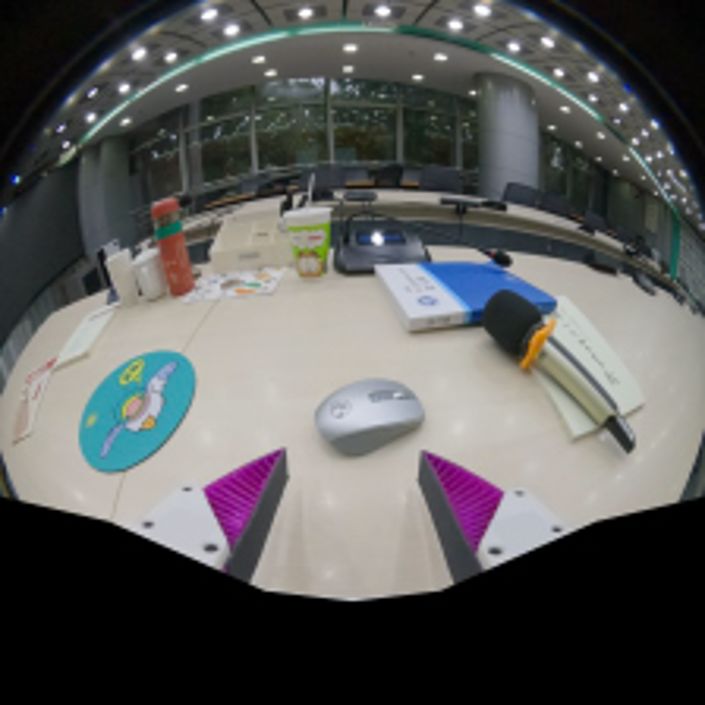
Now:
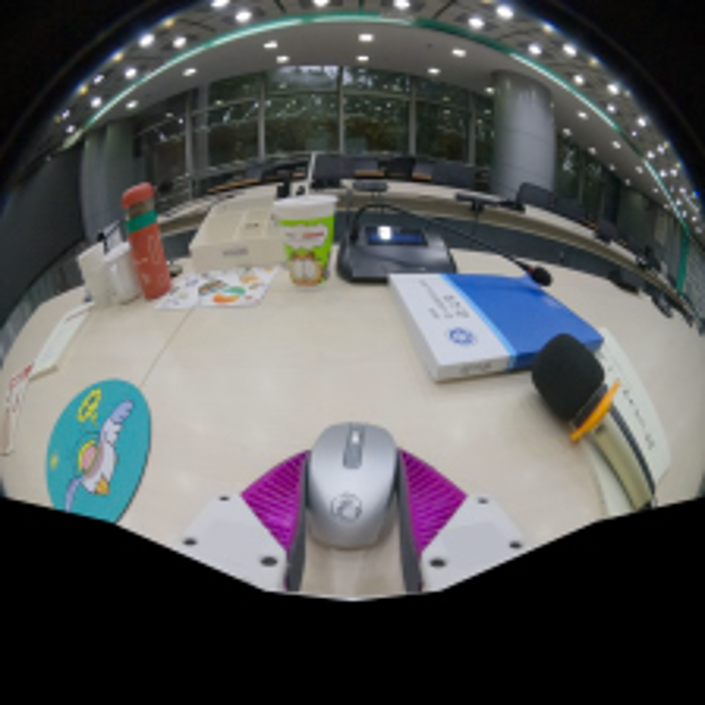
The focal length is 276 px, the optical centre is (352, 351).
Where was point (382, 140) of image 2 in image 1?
[371, 148]
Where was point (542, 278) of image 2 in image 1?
[503, 260]
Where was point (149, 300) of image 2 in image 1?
[175, 297]
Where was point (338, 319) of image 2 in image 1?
[336, 299]
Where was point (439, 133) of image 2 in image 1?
[426, 139]
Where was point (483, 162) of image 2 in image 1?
[471, 165]
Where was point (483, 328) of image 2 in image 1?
[444, 295]
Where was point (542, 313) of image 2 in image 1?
[500, 284]
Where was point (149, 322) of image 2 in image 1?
[181, 311]
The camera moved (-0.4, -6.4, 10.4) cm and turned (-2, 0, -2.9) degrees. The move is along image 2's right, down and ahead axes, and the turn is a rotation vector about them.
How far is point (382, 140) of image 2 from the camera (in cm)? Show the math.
Match in image 1: (371, 148)
Lens distortion: too large to triangulate
Estimated depth ≈ 378.0 cm
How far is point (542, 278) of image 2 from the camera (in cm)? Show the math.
Match in image 1: (503, 260)
Lens distortion: too large to triangulate
Estimated depth ≈ 37.1 cm
